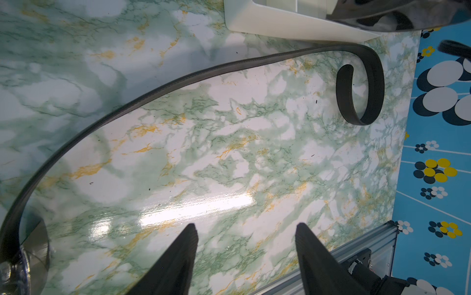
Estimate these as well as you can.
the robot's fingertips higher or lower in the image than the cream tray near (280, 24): lower
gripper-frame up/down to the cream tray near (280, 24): 12 cm up
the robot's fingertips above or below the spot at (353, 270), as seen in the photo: above
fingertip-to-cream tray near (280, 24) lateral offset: 5 cm to the right
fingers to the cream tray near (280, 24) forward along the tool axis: 20 cm
